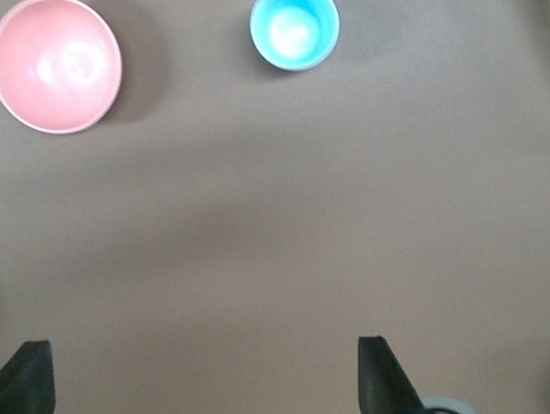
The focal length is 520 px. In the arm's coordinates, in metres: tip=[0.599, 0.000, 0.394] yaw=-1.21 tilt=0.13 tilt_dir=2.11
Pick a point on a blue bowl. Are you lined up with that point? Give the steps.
Blue bowl: at (294, 15)
Going straight down, the gripper lands at: (274, 160)
Gap right in the image ~ 0.020 m
Gap up in the image ~ 0.149 m
Image right, in the arm's axes = (cos(yaw), sin(yaw)) = (cos(-1.21), sin(-1.21)) = (0.353, -0.936)
Image up, in the arm's axes = (-sin(yaw), cos(yaw)) = (0.936, 0.353)
Move = gap right * image right + gap up * image up = 0.020 * (0.353, -0.936) + 0.149 * (0.936, 0.353) = (0.147, 0.034) m
Goal = tip + move = (0.599, 0.000) + (0.147, 0.034) = (0.746, 0.034) m
Length of the move = sqrt(0.147**2 + 0.034**2) = 0.151 m
Lined up (within 0.02 m)? 0.151 >= 0.02, so no
